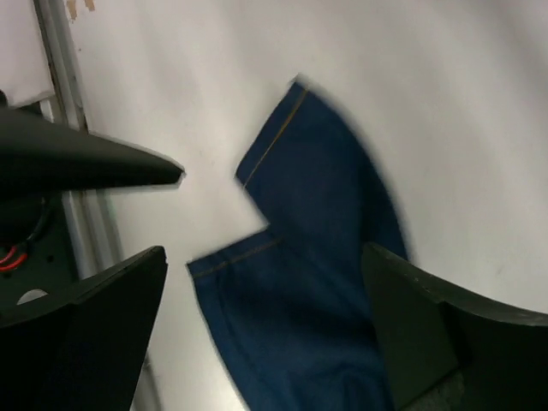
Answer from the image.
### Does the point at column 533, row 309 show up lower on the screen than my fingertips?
yes

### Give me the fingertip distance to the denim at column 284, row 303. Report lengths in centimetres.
11.9 centimetres

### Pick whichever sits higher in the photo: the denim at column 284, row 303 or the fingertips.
the fingertips

